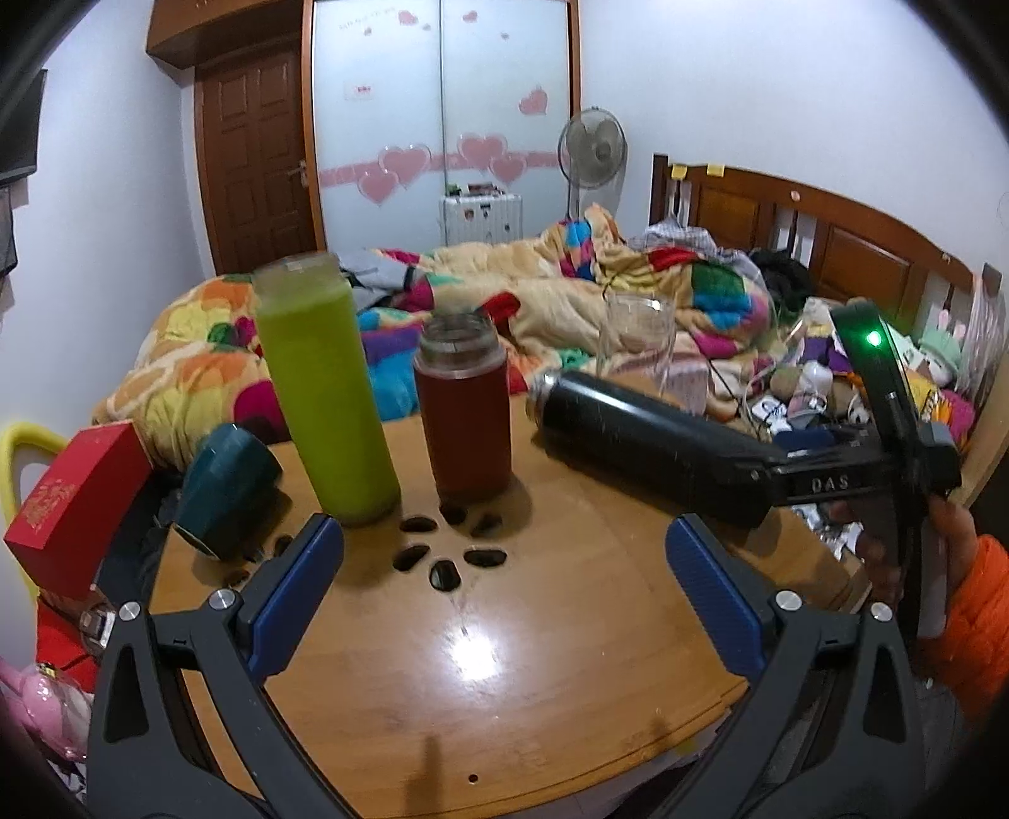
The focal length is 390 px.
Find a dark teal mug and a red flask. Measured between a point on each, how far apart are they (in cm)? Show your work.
Dark teal mug: at (227, 486), depth ≈ 21.7 cm
Red flask: at (467, 416), depth ≈ 23.7 cm
Gap in the image plane ≈ 17.8 cm
Depth gap = 23.7 − 21.7 = 2.0 cm
Straight-line distance = √(gap in the image plane² + depth gap²) = √(17.8² + 2.0²) = 17.9 cm
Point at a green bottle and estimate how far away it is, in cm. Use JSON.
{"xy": [322, 391], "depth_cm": 20.4}
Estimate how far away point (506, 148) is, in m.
1.853
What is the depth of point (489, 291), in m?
0.786
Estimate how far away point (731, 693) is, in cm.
14.3
